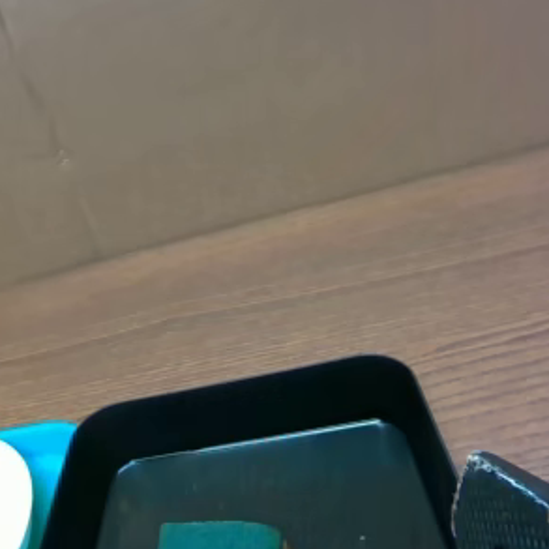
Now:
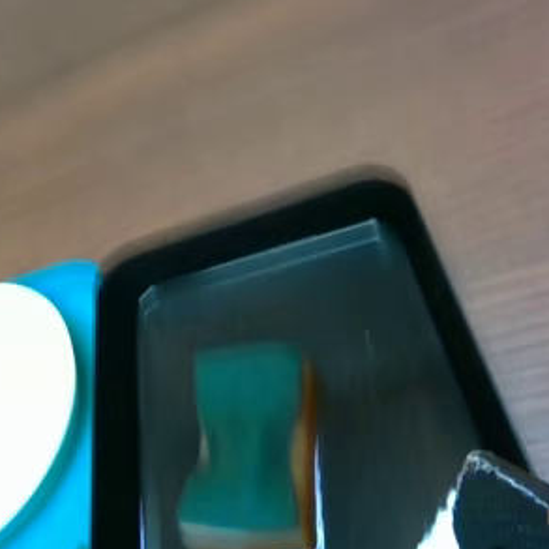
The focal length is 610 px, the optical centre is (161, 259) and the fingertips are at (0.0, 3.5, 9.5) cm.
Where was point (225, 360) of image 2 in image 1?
[195, 536]
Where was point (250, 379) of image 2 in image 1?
out of view
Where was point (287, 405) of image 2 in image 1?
out of view
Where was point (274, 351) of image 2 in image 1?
[252, 532]
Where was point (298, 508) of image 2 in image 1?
out of view
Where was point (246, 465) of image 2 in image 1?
out of view
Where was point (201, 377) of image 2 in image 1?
out of view
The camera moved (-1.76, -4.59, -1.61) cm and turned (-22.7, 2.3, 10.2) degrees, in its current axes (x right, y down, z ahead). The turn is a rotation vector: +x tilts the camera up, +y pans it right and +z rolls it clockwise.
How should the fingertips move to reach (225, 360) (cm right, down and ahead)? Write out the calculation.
Match in image 1: (195, 536)
Lens distortion: small
Corrected for the turn = (195, 536) rotated by (22.7, -2.3, -10.2) degrees = (192, 271)
Disparity in y = 271 - 360 = -89 px
Pixels from centre = 271 - 259 = 12 px
Depth = (focal length * move down - pixels from centre * move ahead) / disparity = (610 * (-4.59) - 12 * (-1.61)) / (-89) = (-2799.9 - (-19.32)) / (-89) = -2780.58 / (-89) = 31.2 cm
Right of the camera = (x - centre x) * depth / focal length = (225 - 161) * 31.2 / 610 = 3.3 cm
Down from the camera = (y - centre y) * depth / focal length = (360 - 259) * 31.2 / 610 = 5.2 cm
From the fingertips = (right, down, depth) - fingertips = (3.3, 5.2, 31.2) - (0.0, 3.5, 9.5) = (3.3, 1.7, 21.7) cm
Between the fingers? no
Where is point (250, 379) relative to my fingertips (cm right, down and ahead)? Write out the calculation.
Match in image 1: out of view, so can't triangulate
Estimated depth ~ 30.0 cm
Right of the camera = (x - centre x) * depth / focal length = (250 - 161) * 30.0 / 610 = 4.4 cm
Down from the camera = (y - centre y) * depth / focal length = (379 - 259) * 30.0 / 610 = 5.9 cm
From the fingertips = (right, down, depth) - fingertips = (4.4, 5.9, 30.0) - (0.0, 3.5, 9.5) = (4.4, 2.4, 20.5) cm
Between the fingers? no
